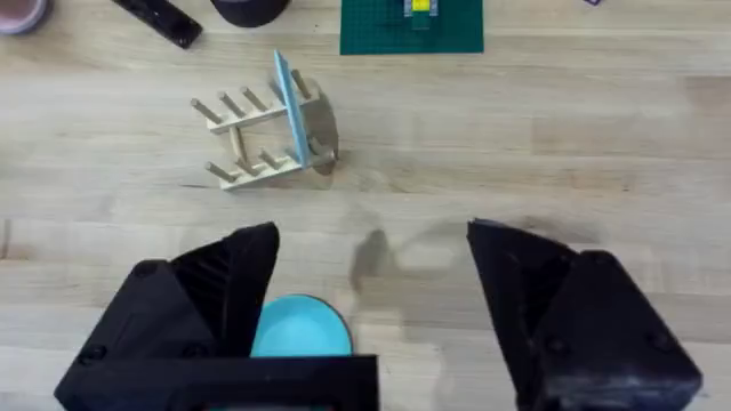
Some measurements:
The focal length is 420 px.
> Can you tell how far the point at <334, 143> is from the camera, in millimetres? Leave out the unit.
457
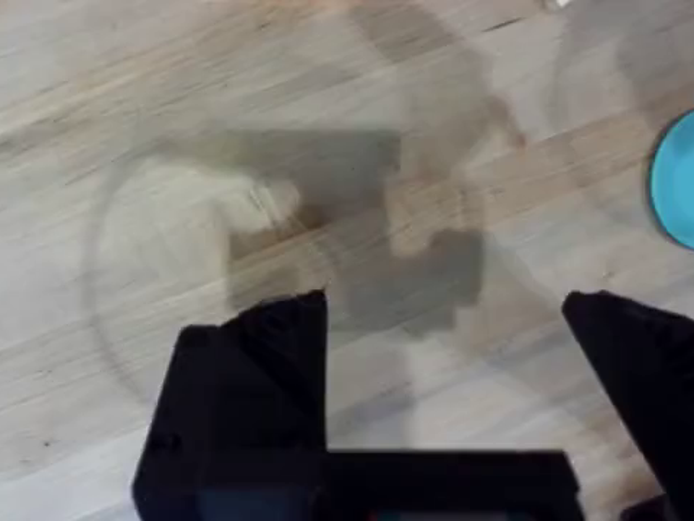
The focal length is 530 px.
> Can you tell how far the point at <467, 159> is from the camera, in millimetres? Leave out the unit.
400
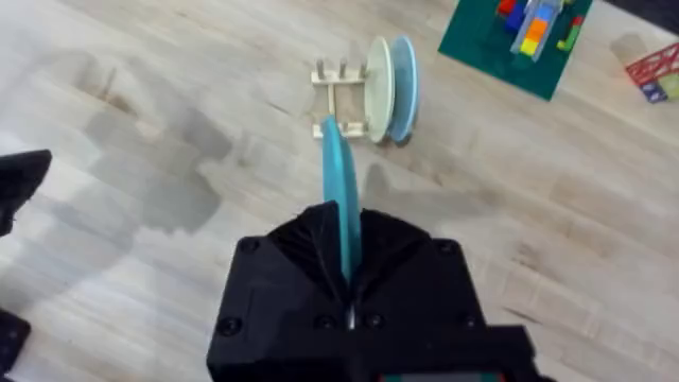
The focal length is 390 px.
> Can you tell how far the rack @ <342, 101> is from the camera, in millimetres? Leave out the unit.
501
